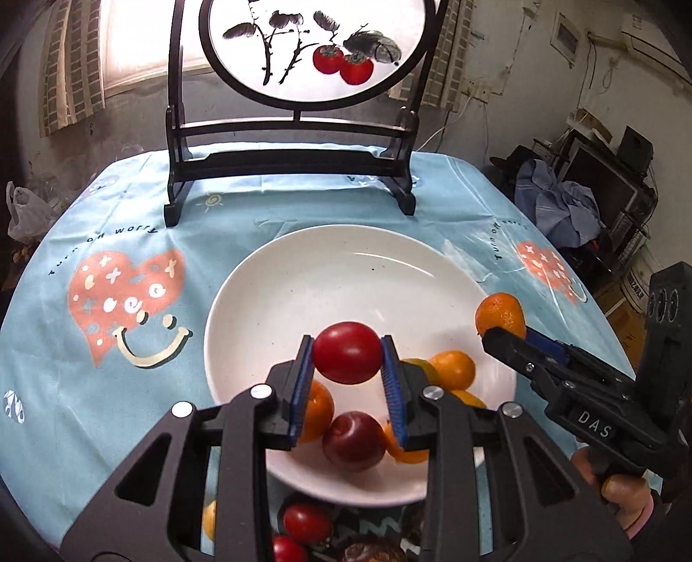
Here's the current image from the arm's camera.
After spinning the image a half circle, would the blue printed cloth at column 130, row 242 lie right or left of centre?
Right.
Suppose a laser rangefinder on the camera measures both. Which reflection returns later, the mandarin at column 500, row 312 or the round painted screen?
The round painted screen.
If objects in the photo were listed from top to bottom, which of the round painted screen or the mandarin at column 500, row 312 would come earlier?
The round painted screen.
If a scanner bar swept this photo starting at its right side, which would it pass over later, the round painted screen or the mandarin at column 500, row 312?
The round painted screen.
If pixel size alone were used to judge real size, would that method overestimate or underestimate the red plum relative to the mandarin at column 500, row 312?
Overestimate.
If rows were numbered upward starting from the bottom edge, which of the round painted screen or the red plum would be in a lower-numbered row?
The red plum.
